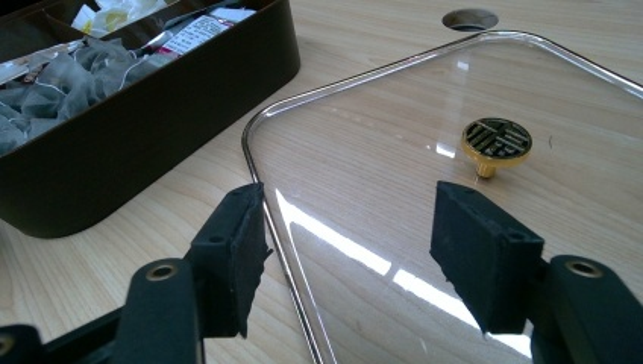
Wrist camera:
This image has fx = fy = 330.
Range to pixel x=317, y=35?
(a) 334 mm
(b) 163 mm
Answer: a
the depth at pixel x=220, y=225?
(a) 12 mm
(b) 75 mm
(c) 22 mm
(d) 41 mm
Answer: b
How far back from pixel x=435, y=278 is pixel x=190, y=185 along the optical axis?
(a) 63 mm
(b) 125 mm
(c) 248 mm
Answer: a
Pixel x=473, y=246 vs pixel x=172, y=173: is the first one nearer the camera?
(a) No
(b) Yes
Answer: b
depth from camera for pixel x=164, y=62
(a) 463 mm
(b) 111 mm
(c) 54 mm
(d) 226 mm
Answer: d
